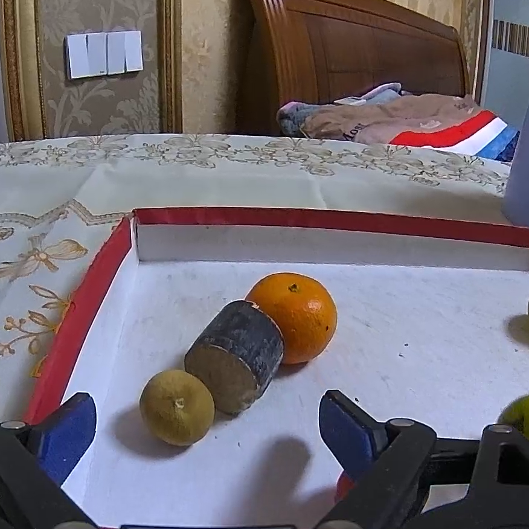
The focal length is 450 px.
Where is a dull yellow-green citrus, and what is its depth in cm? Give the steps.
Location: (177, 407)
Edges: (144, 387), (209, 428)
Span in pixels = √((209 - 144)² + (428 - 387)²) = 77 px
Actual span ≈ 2.8 cm
Depth = focal length · actual span / span in pixels = 450 · 2.8 / 77 = 16.4 cm
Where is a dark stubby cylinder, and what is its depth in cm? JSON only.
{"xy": [235, 365], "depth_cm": 16.2}
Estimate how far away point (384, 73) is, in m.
1.419
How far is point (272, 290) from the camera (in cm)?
19.4
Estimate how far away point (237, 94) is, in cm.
114.4
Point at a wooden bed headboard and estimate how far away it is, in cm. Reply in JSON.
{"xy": [334, 48], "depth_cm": 119.6}
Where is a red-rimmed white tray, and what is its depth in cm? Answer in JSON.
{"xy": [334, 221], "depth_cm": 26.4}
